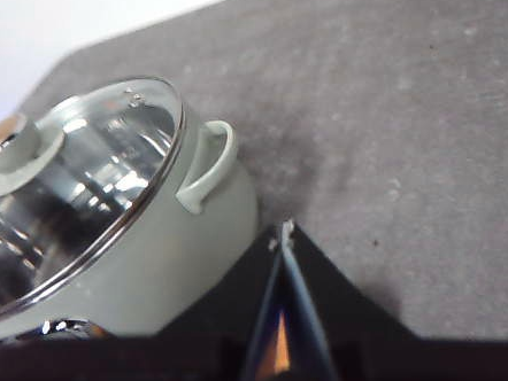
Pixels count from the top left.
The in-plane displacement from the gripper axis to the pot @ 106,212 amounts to 16.5 centimeters left and 17.1 centimeters down.
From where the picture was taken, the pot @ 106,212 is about 48.9 centimeters away.
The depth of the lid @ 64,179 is 47.9 centimeters.
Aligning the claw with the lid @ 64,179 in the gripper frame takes 20.0 centimeters left and 13.7 centimeters down.
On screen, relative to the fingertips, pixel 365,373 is lower.
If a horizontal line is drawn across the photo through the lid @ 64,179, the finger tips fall below it.
